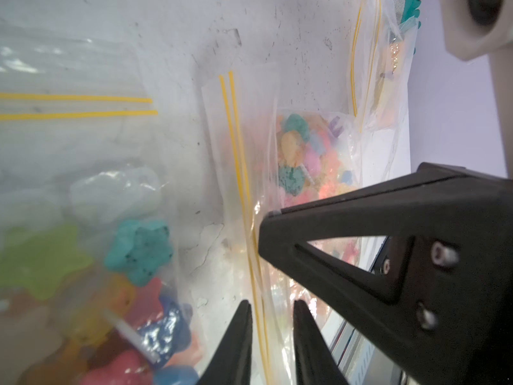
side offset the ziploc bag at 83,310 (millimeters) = left 63
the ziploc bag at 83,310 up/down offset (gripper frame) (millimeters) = up 23
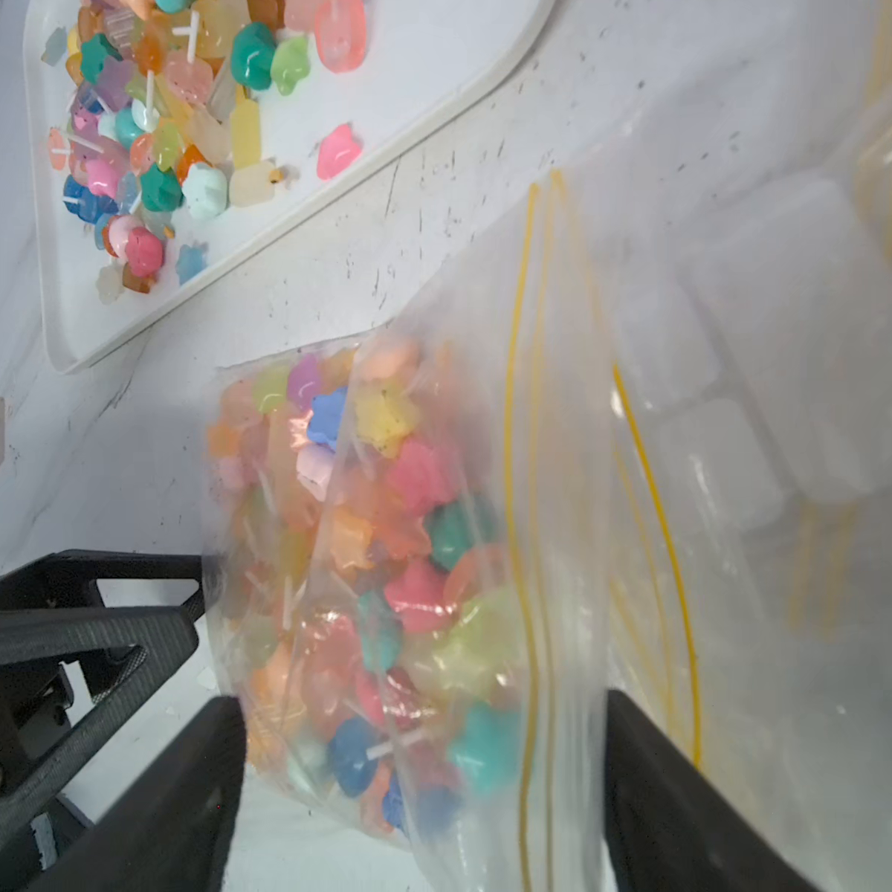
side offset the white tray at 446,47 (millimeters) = right 10
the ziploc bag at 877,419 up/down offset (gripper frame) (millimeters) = up 44
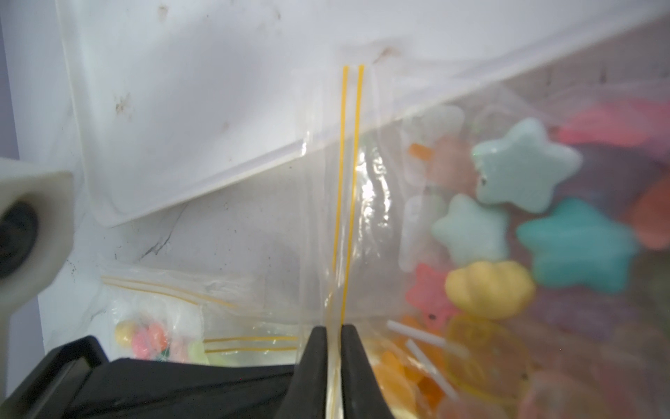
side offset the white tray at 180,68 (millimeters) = left 102
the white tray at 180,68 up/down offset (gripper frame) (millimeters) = up 94
